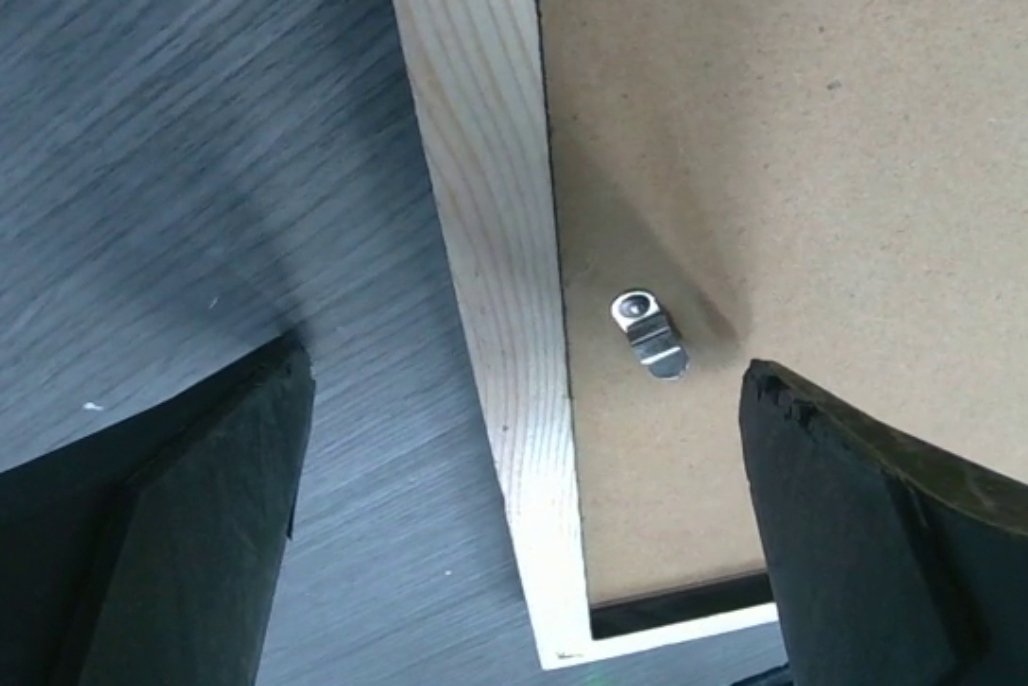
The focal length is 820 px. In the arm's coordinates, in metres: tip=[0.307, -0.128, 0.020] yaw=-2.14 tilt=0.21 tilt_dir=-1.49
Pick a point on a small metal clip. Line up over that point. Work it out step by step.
Small metal clip: at (641, 318)
Where the gripper would land: (526, 368)
Offset right in the picture ≈ 0.020 m
Offset up in the picture ≈ 0.012 m
Picture right, in the arm's axes = (cos(yaw), sin(yaw)) = (cos(-2.14), sin(-2.14)) = (-0.539, -0.842)
Picture up, in the arm's axes = (-sin(yaw), cos(yaw)) = (0.842, -0.539)
Move = offset right × picture right + offset up × picture up = 0.020 × (-0.539, -0.842) + 0.012 × (0.842, -0.539) = (-0.001, -0.023) m
Target = tip + move = (0.307, -0.128) + (-0.001, -0.023) = (0.306, -0.151) m
Distance to move = √((-0.001)² + (-0.023)²) = 0.023 m
Lined up to begin with (within 0.02 m)? 0.023 ≥ 0.02, so no
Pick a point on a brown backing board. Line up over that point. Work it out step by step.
Brown backing board: at (947, 40)
Where the gripper would land: (526, 368)
Offset right in the picture ≈ 0.059 m
Offset up in the picture ≈ 0.062 m
Picture right, in the arm's axes = (cos(yaw), sin(yaw)) = (cos(-2.14), sin(-2.14)) = (-0.539, -0.842)
Picture up, in the arm's axes = (-sin(yaw), cos(yaw)) = (0.842, -0.539)
Move = offset right × picture right + offset up × picture up = 0.059 × (-0.539, -0.842) + 0.062 × (0.842, -0.539) = (0.020, -0.083) m
Target = tip + move = (0.307, -0.128) + (0.020, -0.083) = (0.327, -0.211) m
Distance to move = √(0.020² + (-0.083)²) = 0.085 m
Lined up to begin with (within 0.02 m)? 0.085 ≥ 0.02, so no
